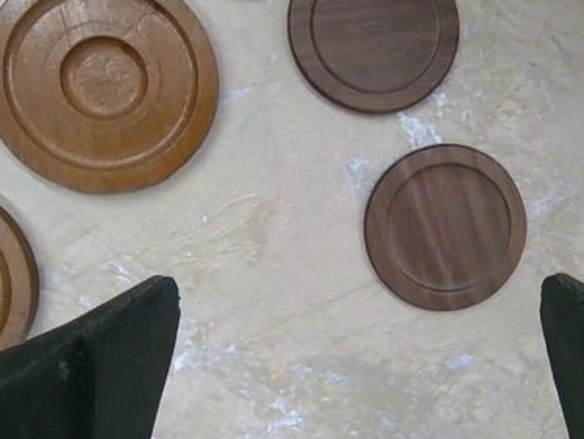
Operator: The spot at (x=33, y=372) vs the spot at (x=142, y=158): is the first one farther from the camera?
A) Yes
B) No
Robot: B) No
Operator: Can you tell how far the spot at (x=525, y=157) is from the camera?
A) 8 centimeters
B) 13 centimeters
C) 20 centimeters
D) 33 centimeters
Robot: D) 33 centimeters
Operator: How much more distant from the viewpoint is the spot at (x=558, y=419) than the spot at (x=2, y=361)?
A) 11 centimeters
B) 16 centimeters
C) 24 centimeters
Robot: C) 24 centimeters
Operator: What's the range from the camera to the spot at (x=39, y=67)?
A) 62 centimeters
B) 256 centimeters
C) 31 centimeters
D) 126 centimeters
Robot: C) 31 centimeters
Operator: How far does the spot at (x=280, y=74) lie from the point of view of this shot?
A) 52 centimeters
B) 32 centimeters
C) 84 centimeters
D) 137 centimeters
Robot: B) 32 centimeters
